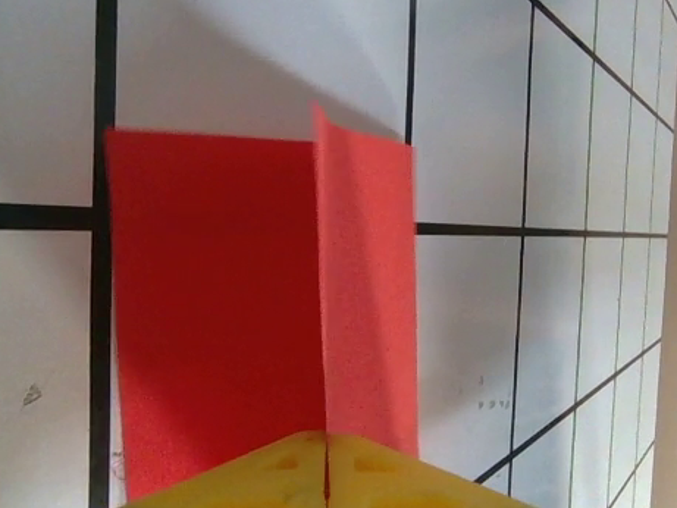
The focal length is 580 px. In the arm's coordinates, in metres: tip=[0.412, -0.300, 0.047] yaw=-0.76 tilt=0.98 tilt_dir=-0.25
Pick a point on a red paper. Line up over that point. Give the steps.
Red paper: pixel (238, 353)
Spot straight below the gripper: (192, 419)
Error right in the image ≈ 0.011 m
Error up in the image ≈ 0.012 m
Image right, in the arm's axes = (cos(yaw), sin(yaw)) = (cos(-0.76), sin(-0.76)) = (0.725, -0.689)
Image up, in the arm's axes = (-sin(yaw), cos(yaw)) = (0.689, 0.725)
Move = error right · image right + error up · image up = 0.011 · (0.725, -0.689) + 0.012 · (0.689, 0.725) = (0.016, 0.001) m
Target = tip + move = (0.412, -0.300) + (0.016, 0.001) = (0.428, -0.299) m
Distance to move = √(0.016² + 0.001²) = 0.016 m
Lined up before moving (within 0.02 m)? 0.016 < 0.02, so yes
